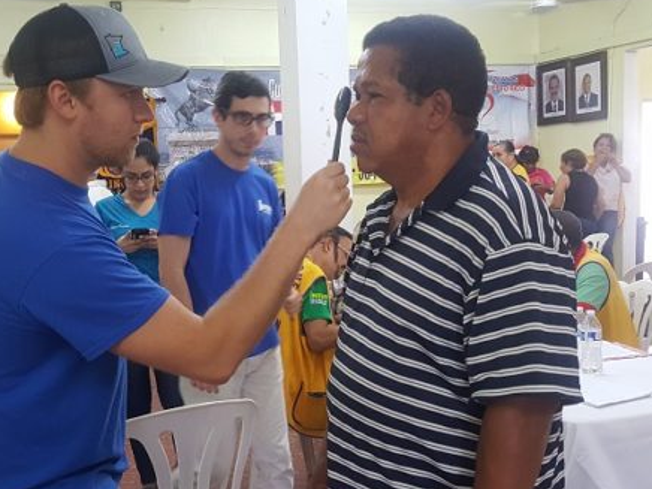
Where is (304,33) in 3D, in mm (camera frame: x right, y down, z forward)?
(-113, -1071, 3944)

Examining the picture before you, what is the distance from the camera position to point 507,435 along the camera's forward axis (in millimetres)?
1009

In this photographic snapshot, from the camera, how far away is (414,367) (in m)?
1.09

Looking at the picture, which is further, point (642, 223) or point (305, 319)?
point (642, 223)

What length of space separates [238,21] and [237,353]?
7201 mm

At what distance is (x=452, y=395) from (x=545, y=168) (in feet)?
27.8

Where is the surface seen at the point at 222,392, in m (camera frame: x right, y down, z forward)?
(-0.34, 0.48, 2.49)

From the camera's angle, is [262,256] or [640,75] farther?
[640,75]

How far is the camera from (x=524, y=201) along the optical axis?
1066mm

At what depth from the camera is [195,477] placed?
1.87 meters

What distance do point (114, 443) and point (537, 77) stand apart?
873 centimetres

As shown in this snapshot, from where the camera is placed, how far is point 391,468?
113 cm

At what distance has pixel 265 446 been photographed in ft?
7.90

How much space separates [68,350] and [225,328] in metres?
0.23

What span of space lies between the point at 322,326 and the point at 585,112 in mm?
6591

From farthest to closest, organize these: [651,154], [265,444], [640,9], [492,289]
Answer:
1. [651,154]
2. [640,9]
3. [265,444]
4. [492,289]

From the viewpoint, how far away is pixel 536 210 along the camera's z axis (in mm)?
1065

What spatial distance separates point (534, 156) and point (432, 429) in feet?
23.0

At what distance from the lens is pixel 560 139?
29.2 feet

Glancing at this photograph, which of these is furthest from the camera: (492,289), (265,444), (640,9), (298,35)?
(640,9)

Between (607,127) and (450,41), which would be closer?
(450,41)

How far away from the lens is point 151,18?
7.48m

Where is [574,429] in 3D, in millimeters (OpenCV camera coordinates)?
(632, 473, 2010)
